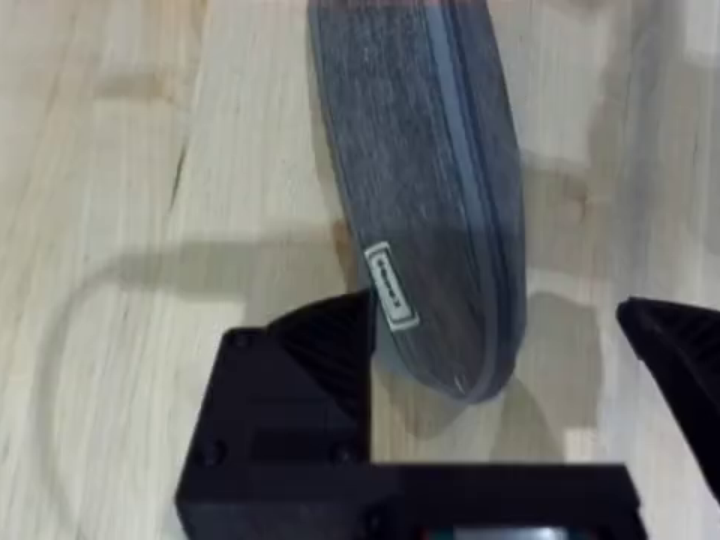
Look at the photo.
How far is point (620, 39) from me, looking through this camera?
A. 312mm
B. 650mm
A.
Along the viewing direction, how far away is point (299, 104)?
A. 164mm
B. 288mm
B.
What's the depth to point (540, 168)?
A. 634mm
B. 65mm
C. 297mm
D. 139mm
C.
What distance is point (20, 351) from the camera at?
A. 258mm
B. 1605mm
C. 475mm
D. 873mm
A.
